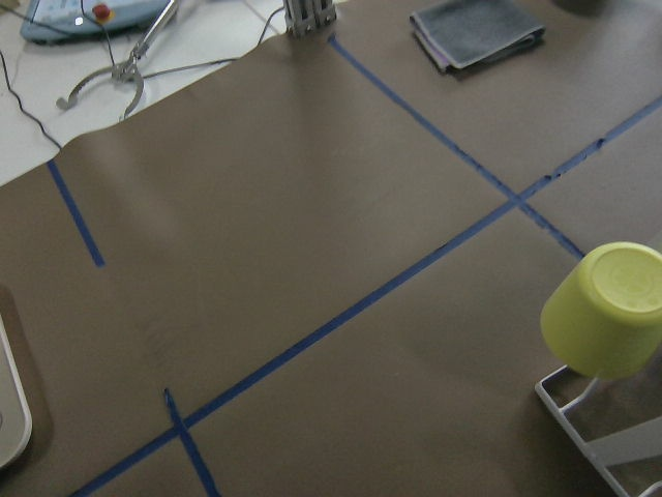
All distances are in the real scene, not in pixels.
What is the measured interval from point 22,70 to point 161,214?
1.866 feet

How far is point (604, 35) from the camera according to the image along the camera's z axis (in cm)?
60.3

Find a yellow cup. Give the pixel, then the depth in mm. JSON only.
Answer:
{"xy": [610, 310], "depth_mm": 283}

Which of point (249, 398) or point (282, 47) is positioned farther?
point (282, 47)

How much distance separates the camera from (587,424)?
393mm

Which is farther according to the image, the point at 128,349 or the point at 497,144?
the point at 497,144

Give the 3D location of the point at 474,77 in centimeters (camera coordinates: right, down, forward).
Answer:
(17.6, -21.5, 59.3)

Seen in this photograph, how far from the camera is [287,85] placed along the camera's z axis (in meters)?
0.624

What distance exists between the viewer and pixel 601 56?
58.6cm

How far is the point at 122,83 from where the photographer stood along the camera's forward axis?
815mm

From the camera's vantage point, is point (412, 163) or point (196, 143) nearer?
point (412, 163)

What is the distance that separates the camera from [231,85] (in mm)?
636

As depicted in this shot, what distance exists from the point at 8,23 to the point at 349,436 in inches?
41.33

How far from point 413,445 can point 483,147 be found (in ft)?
1.075

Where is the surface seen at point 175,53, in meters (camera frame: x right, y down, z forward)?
(-0.273, -0.346, 0.841)

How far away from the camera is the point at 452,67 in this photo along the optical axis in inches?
23.78

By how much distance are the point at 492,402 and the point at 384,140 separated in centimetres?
30.9

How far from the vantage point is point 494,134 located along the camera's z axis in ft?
1.796
